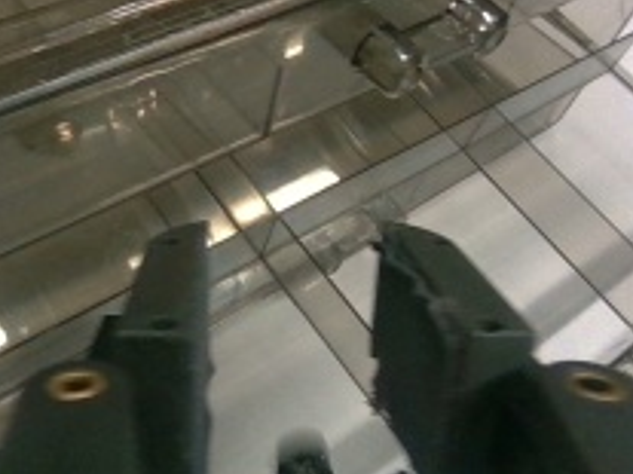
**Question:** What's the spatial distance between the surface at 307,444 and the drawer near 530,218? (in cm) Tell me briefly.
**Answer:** The distance of the surface at 307,444 from the drawer near 530,218 is about 11.5 centimeters.

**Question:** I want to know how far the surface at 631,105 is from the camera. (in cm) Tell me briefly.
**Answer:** The surface at 631,105 lies at roughly 28.4 centimeters from the camera.

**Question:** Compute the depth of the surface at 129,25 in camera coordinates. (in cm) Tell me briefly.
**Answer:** The surface at 129,25 has a depth from the camera of 9.6 centimeters.

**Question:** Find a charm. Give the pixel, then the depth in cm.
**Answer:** I can't answer that: there isn't a charm in the photo.

